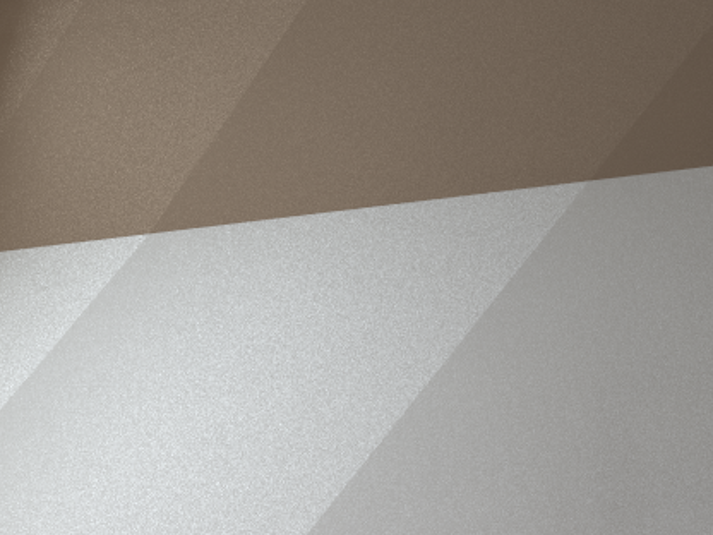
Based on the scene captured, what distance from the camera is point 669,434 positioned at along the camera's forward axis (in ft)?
11.0

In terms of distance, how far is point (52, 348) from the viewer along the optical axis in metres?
3.36

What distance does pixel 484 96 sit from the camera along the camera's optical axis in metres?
3.33

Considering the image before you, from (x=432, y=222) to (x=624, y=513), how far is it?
0.78m

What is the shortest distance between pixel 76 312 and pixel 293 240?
51 cm

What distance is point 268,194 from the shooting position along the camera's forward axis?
339 centimetres

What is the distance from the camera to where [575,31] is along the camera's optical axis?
3.29 metres

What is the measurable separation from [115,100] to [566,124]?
3.27 feet

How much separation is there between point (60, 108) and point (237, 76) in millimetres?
385

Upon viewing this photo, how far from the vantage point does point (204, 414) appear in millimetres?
3340

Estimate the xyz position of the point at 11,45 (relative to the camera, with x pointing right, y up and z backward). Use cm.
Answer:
(-72, 46, -319)

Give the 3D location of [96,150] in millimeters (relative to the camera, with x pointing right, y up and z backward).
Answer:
(-566, 255, -3309)

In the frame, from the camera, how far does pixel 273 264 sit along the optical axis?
340 centimetres

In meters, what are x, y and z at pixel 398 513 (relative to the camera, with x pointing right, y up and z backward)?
(0.09, -0.54, -3.31)

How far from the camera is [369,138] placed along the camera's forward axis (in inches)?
132

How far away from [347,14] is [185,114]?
411 millimetres

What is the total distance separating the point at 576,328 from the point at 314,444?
645 millimetres

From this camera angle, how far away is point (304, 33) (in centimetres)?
323
